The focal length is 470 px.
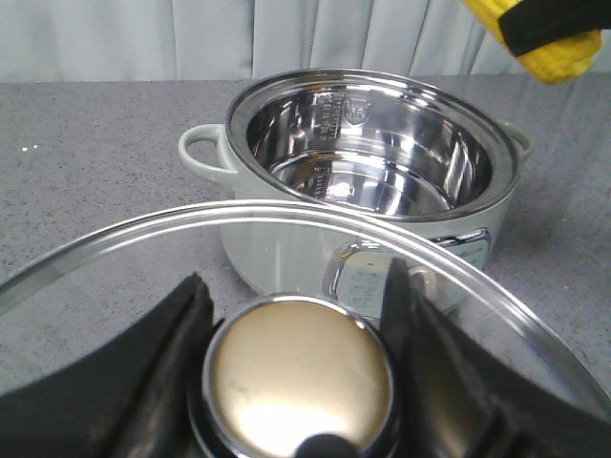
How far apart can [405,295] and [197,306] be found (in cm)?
4.8

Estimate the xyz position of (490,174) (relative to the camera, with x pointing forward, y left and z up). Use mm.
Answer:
(362, -141, 26)

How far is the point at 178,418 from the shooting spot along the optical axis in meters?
0.087

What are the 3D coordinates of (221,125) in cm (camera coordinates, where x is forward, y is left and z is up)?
(38.3, 6.9, 6.7)

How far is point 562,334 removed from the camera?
40.6 centimetres

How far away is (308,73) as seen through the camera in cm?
46.2

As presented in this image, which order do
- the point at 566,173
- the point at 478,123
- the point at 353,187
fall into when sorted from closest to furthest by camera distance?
the point at 478,123
the point at 353,187
the point at 566,173

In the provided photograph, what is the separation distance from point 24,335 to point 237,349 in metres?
0.331

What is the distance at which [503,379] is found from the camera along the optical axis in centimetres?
7.7

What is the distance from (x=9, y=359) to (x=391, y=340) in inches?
13.19

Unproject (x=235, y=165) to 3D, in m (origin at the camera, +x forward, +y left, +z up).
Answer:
(0.339, 0.051, 0.031)

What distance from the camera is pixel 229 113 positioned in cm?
37.6

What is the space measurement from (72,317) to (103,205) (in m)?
0.142

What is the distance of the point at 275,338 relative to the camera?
9.9 centimetres

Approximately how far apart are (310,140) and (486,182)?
0.616 feet

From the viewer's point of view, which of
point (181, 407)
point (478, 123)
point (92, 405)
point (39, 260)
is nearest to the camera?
point (92, 405)

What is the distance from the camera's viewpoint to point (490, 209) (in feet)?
1.027

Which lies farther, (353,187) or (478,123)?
(353,187)

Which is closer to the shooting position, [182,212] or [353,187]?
[182,212]

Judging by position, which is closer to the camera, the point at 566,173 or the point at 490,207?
the point at 490,207

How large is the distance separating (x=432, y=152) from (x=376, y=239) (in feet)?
0.882

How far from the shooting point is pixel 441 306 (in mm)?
208

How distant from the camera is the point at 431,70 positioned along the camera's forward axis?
84.8 centimetres
